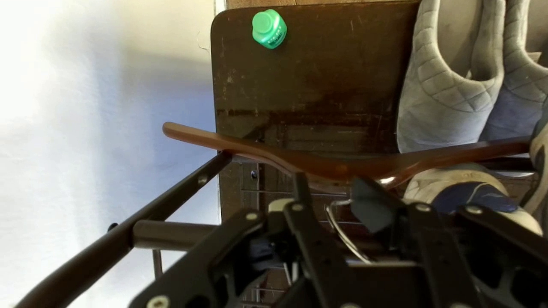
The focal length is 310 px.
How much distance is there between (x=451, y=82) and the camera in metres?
0.337

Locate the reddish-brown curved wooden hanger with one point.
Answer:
[338, 169]

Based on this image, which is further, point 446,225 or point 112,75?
point 112,75

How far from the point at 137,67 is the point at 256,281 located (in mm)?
676

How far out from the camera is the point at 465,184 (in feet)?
0.837

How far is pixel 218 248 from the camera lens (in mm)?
100

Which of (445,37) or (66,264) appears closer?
(66,264)

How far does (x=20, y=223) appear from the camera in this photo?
440 mm

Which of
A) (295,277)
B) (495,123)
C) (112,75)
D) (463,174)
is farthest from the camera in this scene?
(112,75)

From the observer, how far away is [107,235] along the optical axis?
15.0 centimetres

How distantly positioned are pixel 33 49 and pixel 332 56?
1.374ft

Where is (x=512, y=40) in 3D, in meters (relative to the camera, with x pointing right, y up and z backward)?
(0.259, 0.127, -0.344)

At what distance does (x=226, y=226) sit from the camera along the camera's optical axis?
111 mm

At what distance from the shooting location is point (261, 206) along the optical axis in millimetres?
488

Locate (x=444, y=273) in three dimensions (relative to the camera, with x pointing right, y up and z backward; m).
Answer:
(0.044, -0.031, -0.081)

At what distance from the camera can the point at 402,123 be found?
0.400 meters

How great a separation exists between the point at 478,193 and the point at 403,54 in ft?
0.786

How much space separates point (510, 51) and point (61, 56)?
0.607 meters
